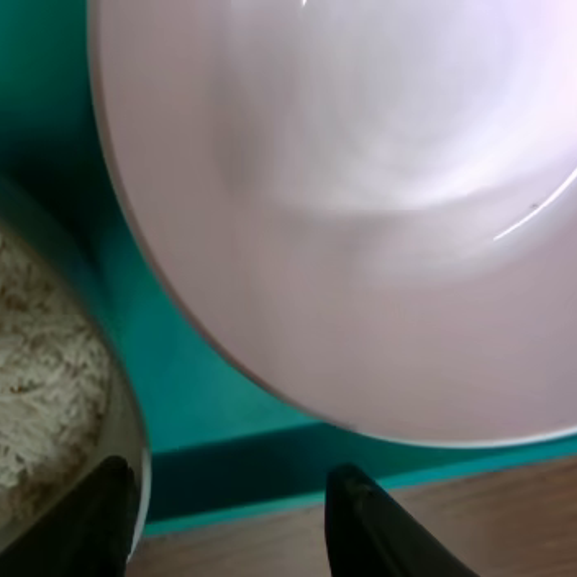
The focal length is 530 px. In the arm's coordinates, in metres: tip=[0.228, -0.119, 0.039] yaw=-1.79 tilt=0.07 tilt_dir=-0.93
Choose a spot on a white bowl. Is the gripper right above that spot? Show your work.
White bowl: at (436, 181)
Spot straight below the gripper: (222, 362)
Offset right in the image ≈ 0.047 m
Offset up in the image ≈ 0.046 m
Image right, in the arm's axes = (cos(yaw), sin(yaw)) = (cos(-1.79), sin(-1.79)) = (-0.217, -0.976)
Image up, in the arm's axes = (-sin(yaw), cos(yaw)) = (0.976, -0.217)
Move = offset right · image right + offset up · image up = 0.047 · (-0.217, -0.976) + 0.046 · (0.976, -0.217) = (0.035, -0.056) m
Target = tip + move = (0.228, -0.119) + (0.035, -0.056) = (0.263, -0.175) m
Distance to move = √(0.035² + (-0.056)²) = 0.066 m
Lined up (within 0.02 m)? 0.066 ≥ 0.02, so no
